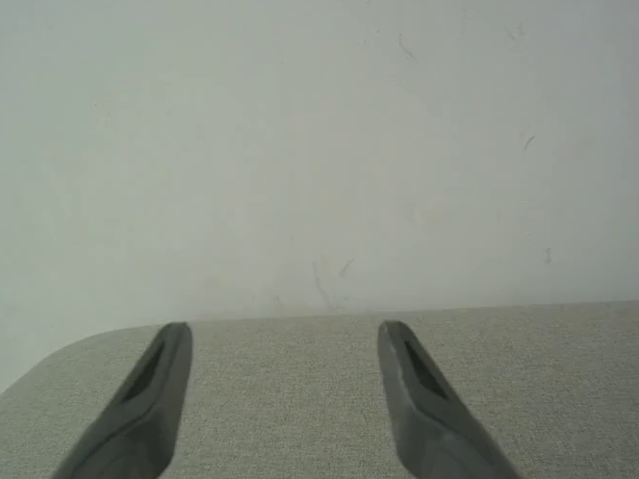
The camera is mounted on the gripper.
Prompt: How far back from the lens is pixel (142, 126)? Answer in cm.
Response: About 54.3 centimetres from the camera.

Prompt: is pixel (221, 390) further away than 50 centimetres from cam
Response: no

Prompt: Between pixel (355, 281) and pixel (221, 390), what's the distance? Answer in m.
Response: 0.272 metres or so.

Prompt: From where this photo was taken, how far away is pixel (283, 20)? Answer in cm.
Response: The depth is 47.5 centimetres.

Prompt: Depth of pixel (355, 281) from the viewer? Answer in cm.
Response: Around 59.2 centimetres.

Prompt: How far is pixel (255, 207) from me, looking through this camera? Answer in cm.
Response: Close to 56.6 centimetres.

